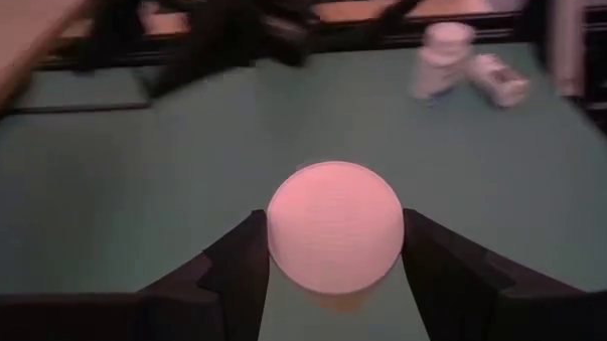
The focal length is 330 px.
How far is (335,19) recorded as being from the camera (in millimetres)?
524

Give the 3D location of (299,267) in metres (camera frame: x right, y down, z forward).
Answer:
(-0.001, 0.028, 0.093)

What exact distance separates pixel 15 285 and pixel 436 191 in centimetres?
39.3

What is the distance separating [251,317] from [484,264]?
5.5cm

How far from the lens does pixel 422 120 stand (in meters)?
0.38

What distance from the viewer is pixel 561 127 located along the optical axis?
355 mm

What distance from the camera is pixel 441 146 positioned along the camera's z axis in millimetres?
351

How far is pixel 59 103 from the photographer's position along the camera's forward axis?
0.45 m

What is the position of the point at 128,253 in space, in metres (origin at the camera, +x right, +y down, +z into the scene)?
(-0.161, 0.077, 0.299)

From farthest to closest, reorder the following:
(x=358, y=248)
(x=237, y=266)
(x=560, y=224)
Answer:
(x=560, y=224)
(x=358, y=248)
(x=237, y=266)

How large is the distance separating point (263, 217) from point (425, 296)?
5.1 centimetres

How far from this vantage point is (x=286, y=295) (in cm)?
26.4

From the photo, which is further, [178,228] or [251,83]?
[251,83]

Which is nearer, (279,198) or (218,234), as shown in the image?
(279,198)

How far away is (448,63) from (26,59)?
0.38 metres

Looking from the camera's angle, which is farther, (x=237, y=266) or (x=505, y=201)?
(x=505, y=201)

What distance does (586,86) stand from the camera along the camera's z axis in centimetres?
48.9

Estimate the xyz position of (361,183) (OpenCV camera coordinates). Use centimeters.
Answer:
(1.9, 0.4, 10.6)

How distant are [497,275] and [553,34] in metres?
0.47

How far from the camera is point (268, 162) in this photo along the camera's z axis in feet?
1.17

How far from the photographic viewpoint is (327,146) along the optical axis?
364mm

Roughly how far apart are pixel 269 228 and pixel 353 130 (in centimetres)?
29.1

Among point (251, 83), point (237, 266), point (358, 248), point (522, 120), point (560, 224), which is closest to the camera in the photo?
point (237, 266)
